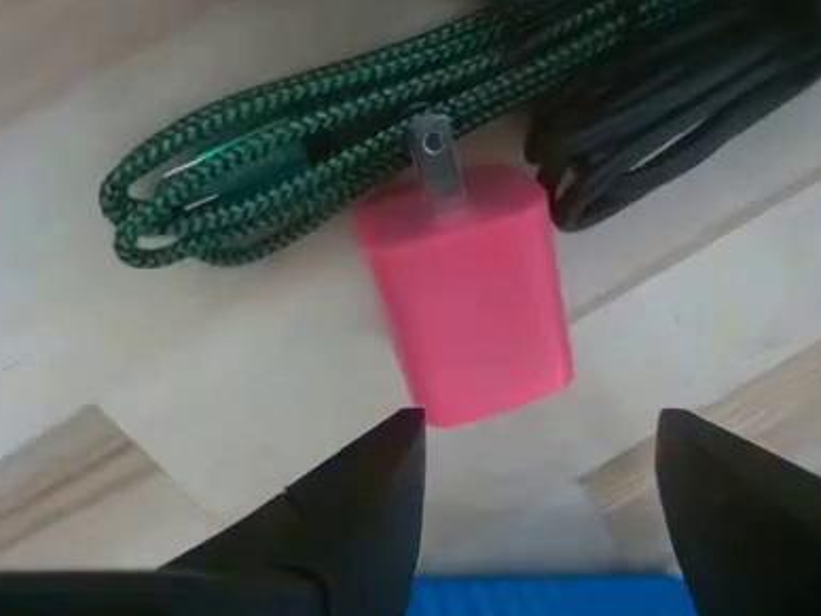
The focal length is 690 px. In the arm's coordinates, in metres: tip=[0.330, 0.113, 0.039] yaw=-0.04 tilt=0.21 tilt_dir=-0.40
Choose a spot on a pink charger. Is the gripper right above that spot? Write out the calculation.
Pink charger: pixel (464, 301)
Going straight down, the gripper lands at: (515, 375)
Gap right in the image ≈ -0.010 m
Gap up in the image ≈ 0.016 m
Image right, in the arm's axes = (cos(yaw), sin(yaw)) = (cos(-0.04), sin(-0.04)) = (0.999, -0.040)
Image up, in the arm's axes = (-sin(yaw), cos(yaw)) = (0.040, 0.999)
Move = gap right × image right + gap up × image up = -0.010 × (0.999, -0.040) + 0.016 × (0.040, 0.999) = (-0.009, 0.016) m
New position = tip + move = (0.330, 0.113) + (-0.009, 0.016) = (0.321, 0.129) m
Length of the move = √((-0.009)² + 0.016²) = 0.018 m
Lined up (within 0.02 m)? 0.018 < 0.02, so yes
